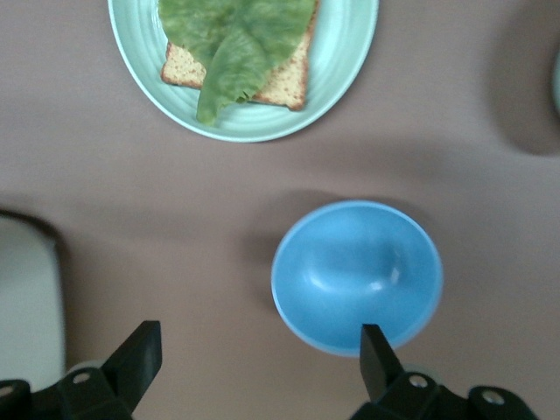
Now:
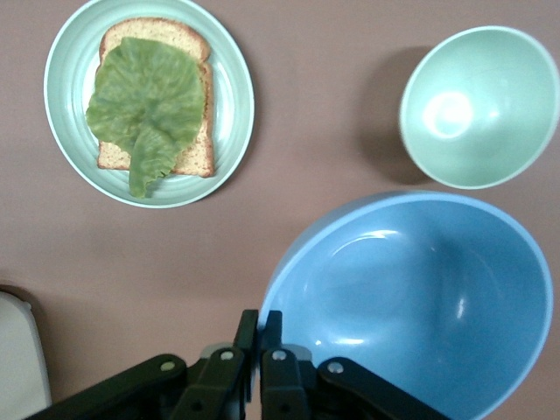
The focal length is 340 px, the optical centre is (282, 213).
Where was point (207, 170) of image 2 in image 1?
[299, 100]
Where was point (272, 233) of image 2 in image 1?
[356, 193]
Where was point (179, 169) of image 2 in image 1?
[264, 94]
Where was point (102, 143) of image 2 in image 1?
[172, 48]
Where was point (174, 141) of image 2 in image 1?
[267, 53]
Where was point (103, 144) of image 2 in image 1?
[173, 50]
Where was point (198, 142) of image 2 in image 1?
[293, 61]
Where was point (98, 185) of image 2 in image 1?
[159, 101]
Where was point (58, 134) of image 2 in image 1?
[118, 28]
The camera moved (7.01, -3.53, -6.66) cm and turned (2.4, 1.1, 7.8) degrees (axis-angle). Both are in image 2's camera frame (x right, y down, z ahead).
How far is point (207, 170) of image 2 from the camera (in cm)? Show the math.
In image 1: (299, 100)
Lens distortion: small
With the camera's turn undone = (299, 100) rotated by (-2.4, -1.1, -7.8) degrees = (278, 115)
Parallax in x = 278 − 207 = 71 px
Pixels from centre = 278 − 282 = -4 px
Depth = (focal length × move right − pixels from centre × move ahead) ÷ parallax = (340 × 7.01 − (-4) × (-6.66)) ÷ 71 = (2383.4 − 26.64) ÷ 71 = 2356.76 ÷ 71 = 33.2 cm
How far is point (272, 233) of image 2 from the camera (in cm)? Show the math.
In image 1: (356, 193)
Lens distortion: small
With the camera's turn undone = (356, 193) rotated by (-2.4, -1.1, -7.8) degrees = (347, 198)
Parallax in x = 347 − 272 = 75 px
Pixels from centre = 347 − 282 = 65 px
Depth = (focal length × move right − pixels from centre × move ahead) ÷ parallax = (340 × 7.01 − 65 × (-6.66)) ÷ 75 = (2383.4 − (-432.9)) ÷ 75 = 2816.3 ÷ 75 = 37.6 cm
